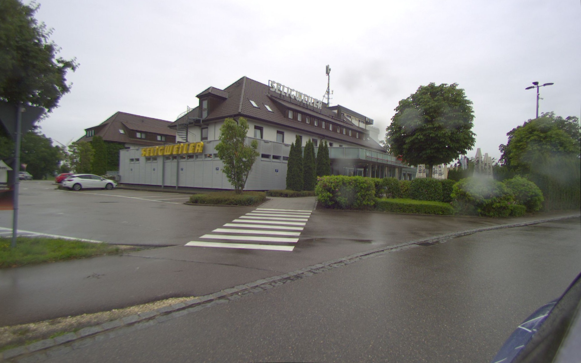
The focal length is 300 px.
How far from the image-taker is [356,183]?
1312 centimetres

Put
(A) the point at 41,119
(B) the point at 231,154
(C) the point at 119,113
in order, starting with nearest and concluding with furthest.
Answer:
(A) the point at 41,119
(B) the point at 231,154
(C) the point at 119,113

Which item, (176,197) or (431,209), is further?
(176,197)

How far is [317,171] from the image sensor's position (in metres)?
23.1

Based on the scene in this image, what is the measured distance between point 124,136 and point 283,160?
121 feet

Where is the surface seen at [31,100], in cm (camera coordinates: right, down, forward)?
(-480, -141, 566)

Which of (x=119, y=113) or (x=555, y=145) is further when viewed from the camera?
(x=119, y=113)

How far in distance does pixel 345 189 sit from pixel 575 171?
15.0 metres

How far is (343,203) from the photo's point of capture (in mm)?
13180

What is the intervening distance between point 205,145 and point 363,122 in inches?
2486

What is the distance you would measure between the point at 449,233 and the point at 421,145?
36.9ft

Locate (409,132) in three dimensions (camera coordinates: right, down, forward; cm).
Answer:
(768, -273, 1873)

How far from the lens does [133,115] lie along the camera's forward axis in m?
55.2

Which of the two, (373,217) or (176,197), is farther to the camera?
(176,197)

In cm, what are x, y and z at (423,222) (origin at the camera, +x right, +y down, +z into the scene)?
(467, 146, 1027)

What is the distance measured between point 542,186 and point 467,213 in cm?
602

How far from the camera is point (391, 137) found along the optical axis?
63.7 ft

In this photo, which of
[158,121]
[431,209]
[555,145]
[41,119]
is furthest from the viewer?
[158,121]

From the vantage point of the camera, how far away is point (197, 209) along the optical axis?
1192 centimetres

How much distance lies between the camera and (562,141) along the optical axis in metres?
22.7

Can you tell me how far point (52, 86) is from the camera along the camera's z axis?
630cm

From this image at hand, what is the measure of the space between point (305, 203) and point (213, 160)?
10.3 meters

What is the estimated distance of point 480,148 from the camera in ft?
71.5
